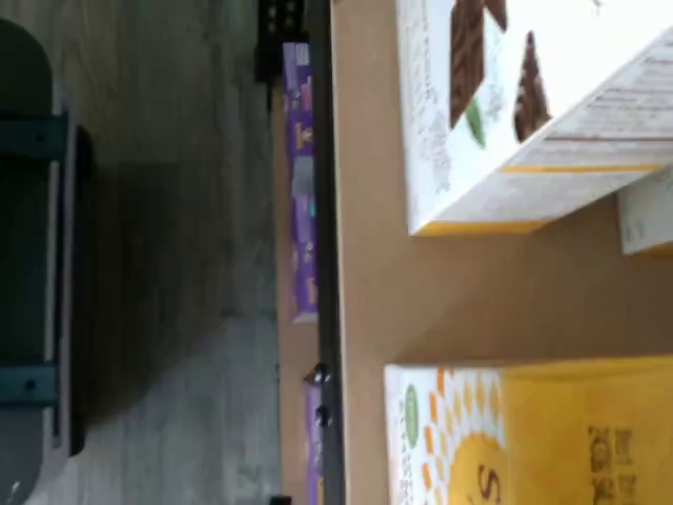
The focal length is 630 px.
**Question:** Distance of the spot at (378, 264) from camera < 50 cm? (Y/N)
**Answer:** Y

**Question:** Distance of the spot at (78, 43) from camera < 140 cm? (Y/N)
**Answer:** Y

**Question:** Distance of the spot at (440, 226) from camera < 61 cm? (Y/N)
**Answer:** Y

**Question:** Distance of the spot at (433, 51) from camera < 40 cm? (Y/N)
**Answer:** Y

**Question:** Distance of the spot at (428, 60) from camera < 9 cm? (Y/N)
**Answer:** N

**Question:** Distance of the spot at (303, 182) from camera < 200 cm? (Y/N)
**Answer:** Y

